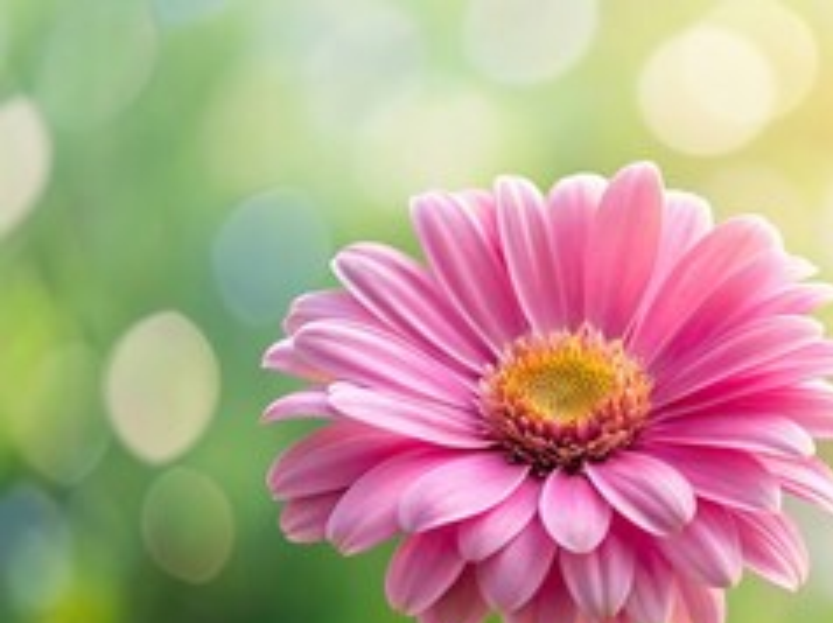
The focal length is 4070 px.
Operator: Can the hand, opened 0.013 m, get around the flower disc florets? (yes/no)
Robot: no
